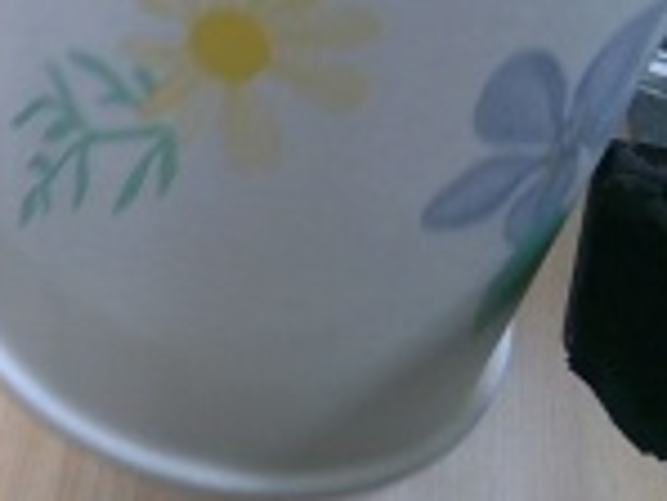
The distance between the lens and the point at (337,208) is 8.5 cm.
The direct distance between the point at (337,208) and the point at (127,324) works out to 2.3 cm.
Of the point at (494,413) and the point at (127,324), nearest the camera position is the point at (127,324).
From the lens, the point at (445,109) is about 8.2 cm away.
The point at (208,449) lies at roughly 10.1 cm from the camera.
